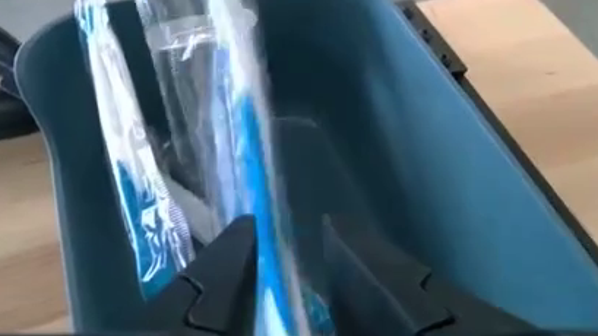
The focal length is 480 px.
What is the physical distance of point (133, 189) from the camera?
0.497 ft

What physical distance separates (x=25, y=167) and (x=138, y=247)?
10.5cm

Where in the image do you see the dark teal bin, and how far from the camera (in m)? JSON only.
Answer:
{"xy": [415, 136], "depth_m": 0.192}

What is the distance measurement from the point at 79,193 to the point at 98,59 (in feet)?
0.159

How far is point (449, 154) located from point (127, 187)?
114mm

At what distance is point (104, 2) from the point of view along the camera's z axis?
6.03 inches

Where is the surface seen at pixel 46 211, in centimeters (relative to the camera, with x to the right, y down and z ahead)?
(-11.5, 2.0, 20.5)

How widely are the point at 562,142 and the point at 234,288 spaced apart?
0.257 m

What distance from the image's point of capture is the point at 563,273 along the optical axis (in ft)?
0.479

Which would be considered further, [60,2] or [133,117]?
[60,2]

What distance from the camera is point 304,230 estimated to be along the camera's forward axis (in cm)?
21.4

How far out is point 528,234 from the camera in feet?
0.506

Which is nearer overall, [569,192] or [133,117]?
[133,117]

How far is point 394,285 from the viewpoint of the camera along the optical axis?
0.073 m

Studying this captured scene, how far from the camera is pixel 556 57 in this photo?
1.027 feet

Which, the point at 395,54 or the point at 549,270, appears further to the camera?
the point at 395,54

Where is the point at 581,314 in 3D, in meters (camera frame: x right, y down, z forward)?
(0.079, 0.041, 0.143)

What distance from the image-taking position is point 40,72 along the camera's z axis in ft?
0.513

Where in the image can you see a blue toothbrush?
(211, 76)
